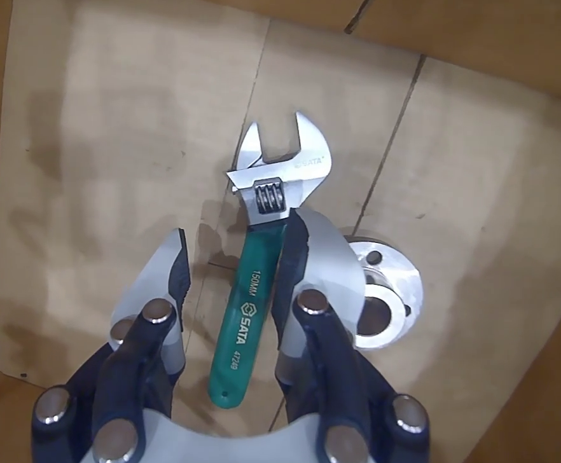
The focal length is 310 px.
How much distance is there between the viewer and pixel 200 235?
0.14 metres

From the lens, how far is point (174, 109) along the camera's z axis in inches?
5.11

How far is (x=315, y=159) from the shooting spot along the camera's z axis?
0.435ft

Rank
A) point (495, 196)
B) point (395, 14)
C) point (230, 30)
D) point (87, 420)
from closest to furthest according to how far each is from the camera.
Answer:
point (87, 420), point (395, 14), point (230, 30), point (495, 196)

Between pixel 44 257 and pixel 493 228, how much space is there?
0.22m

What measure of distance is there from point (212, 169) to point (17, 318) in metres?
0.14

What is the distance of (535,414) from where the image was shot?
0.15m

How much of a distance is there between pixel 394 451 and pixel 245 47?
14.1cm

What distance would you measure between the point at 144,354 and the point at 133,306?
0.02m

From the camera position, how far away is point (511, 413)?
159mm

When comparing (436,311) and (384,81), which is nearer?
(384,81)

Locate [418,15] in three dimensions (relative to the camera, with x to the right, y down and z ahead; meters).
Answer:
(0.043, -0.068, 0.100)

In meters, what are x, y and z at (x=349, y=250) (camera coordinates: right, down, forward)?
(0.021, 0.007, 0.104)

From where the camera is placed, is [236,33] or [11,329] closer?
[236,33]

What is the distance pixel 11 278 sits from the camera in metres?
0.15

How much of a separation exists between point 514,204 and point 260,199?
0.11 m

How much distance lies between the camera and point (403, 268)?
144mm

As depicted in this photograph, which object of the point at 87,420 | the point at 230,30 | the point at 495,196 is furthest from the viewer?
the point at 495,196

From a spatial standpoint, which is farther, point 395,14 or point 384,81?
point 384,81

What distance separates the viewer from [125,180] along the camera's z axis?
0.448ft

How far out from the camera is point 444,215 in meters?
0.14

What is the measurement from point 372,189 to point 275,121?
52 mm

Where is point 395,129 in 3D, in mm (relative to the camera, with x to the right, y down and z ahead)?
(47, -42, 135)
